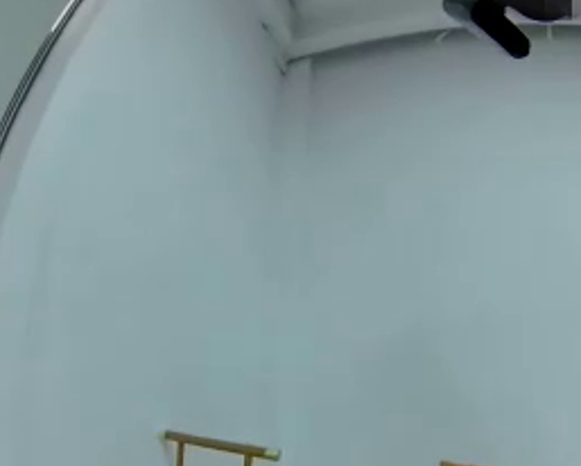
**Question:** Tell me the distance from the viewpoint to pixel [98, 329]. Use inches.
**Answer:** 29.4in

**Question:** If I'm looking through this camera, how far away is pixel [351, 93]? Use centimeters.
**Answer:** 180.9cm

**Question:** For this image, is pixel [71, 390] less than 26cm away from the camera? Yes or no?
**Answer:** no

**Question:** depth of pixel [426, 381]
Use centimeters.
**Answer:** 108.2cm

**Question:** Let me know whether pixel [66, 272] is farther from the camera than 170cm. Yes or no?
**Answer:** no

